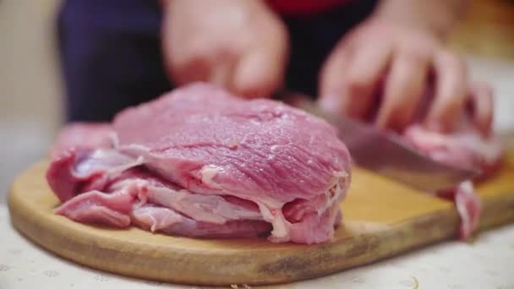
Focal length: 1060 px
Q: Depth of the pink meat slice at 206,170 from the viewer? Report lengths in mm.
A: 546 mm.
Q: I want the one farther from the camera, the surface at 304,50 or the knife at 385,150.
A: The surface at 304,50.
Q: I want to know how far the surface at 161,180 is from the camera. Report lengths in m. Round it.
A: 0.58 m.
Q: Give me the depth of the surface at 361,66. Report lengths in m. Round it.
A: 0.72 m.
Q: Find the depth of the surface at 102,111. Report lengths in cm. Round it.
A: 80 cm.
